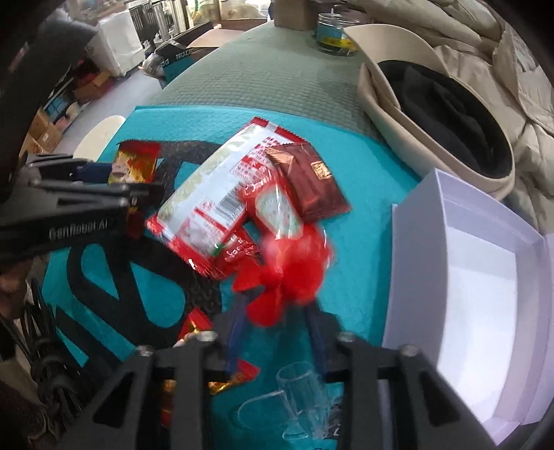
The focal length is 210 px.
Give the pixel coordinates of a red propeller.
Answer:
[287,280]

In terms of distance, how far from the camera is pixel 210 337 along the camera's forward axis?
7.6 cm

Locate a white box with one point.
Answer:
[485,312]

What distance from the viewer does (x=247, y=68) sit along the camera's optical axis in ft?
0.752

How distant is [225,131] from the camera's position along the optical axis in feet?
0.563

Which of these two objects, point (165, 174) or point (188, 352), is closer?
point (188, 352)

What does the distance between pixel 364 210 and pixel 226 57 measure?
12.74 inches

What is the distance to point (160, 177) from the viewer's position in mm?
158

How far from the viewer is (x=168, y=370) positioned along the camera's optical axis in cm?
6.0

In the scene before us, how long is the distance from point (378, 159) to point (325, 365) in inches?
6.93

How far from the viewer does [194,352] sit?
6.5cm

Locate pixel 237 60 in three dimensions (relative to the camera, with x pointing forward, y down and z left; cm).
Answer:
(24.2, -26.3, 6.6)

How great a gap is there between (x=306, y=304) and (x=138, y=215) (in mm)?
138

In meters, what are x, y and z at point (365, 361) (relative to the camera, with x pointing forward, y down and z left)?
(0.061, 0.047, -0.031)

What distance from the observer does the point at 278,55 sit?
24.5 cm

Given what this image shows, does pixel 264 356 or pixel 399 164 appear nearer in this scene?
pixel 264 356

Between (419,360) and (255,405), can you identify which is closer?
(419,360)

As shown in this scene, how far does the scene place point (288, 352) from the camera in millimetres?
117

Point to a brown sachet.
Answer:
(308, 180)

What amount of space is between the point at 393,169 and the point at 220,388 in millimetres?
223
